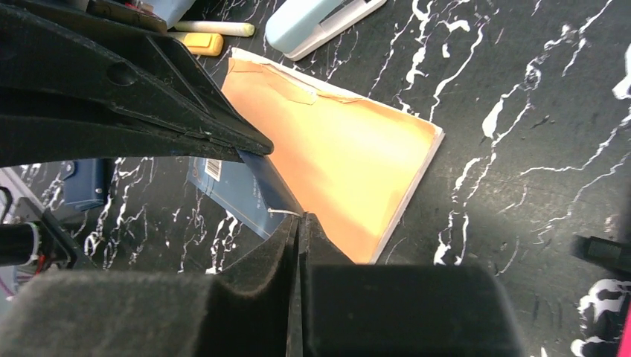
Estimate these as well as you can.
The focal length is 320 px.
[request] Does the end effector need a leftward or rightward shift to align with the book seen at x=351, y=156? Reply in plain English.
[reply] The side of the gripper that the book seen at x=351, y=156 is on is the right.
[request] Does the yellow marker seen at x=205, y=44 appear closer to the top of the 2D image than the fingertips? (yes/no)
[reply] Yes.
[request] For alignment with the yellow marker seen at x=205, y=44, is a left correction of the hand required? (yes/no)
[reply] Yes
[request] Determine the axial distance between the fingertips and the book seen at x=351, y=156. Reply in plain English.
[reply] The forward distance from the fingertips along the gripper's pointing direction to the book seen at x=351, y=156 is 9.7 cm.
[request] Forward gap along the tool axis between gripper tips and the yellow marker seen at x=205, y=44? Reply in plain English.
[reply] Along the gripper's pointing direction, the yellow marker seen at x=205, y=44 lies ahead of the fingertips by 25.4 cm.
